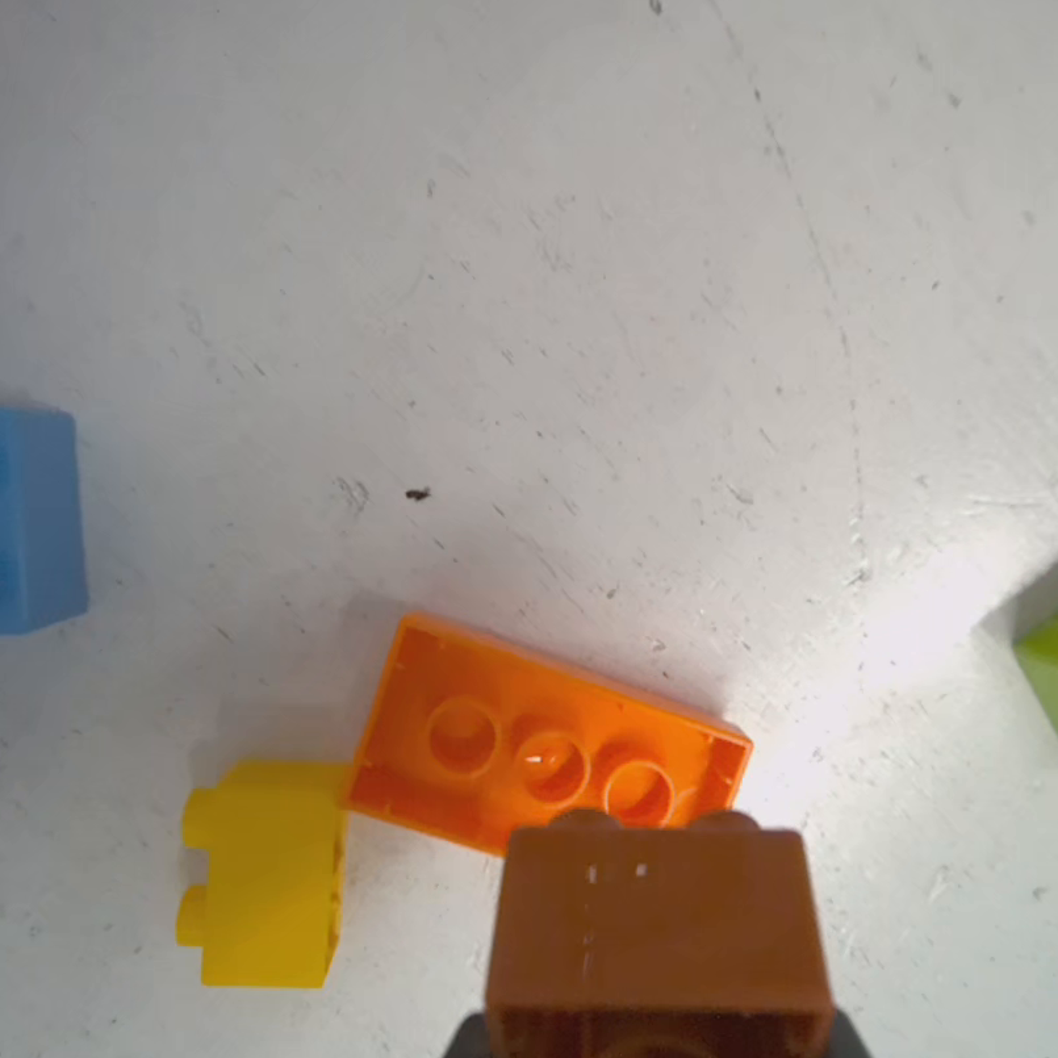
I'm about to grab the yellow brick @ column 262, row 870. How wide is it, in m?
0.022 meters.

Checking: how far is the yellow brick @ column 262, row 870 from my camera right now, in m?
0.146 meters.

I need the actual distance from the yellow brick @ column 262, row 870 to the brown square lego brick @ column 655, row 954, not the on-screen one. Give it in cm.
8.9 centimeters.

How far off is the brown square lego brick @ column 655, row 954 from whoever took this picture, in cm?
8.4 centimeters.

